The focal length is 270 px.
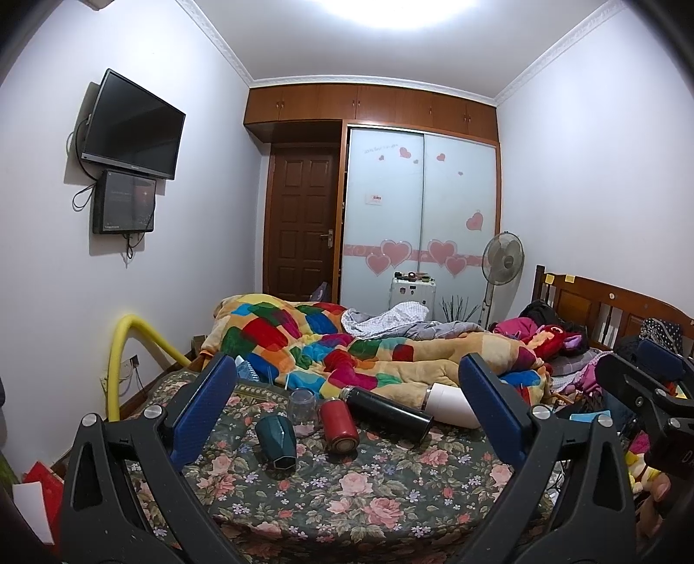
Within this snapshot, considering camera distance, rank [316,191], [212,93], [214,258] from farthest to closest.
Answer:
[316,191]
[214,258]
[212,93]

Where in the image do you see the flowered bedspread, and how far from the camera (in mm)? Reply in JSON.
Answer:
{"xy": [347, 499], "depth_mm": 316}

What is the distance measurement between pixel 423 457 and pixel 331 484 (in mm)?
179

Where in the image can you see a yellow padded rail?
(117, 360)

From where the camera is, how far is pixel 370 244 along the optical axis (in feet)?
7.75

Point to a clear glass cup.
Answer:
[302, 404]

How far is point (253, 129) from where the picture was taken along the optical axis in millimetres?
2341

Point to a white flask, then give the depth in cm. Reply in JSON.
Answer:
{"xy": [449, 404], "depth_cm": 47.4}

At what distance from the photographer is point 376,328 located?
4.053 ft

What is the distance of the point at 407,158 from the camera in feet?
7.26

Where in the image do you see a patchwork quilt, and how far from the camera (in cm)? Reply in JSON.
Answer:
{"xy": [330, 347], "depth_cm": 104.1}

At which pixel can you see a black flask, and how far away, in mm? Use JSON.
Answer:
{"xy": [386, 413], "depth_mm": 475}

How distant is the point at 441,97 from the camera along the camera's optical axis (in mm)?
2052

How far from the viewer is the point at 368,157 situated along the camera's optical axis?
7.339 ft

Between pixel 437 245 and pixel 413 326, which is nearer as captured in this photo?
pixel 413 326

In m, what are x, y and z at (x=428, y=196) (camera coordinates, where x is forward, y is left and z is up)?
(2.256, -0.730, 0.753)

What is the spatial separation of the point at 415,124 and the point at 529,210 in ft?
4.18

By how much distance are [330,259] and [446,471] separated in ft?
8.84

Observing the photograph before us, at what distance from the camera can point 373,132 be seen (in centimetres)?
219.4

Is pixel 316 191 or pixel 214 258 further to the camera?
pixel 316 191

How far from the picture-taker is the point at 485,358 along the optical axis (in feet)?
2.66

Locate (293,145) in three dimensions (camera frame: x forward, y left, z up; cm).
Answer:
(280.8, 63.4, 157.2)

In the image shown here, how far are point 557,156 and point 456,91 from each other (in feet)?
4.32
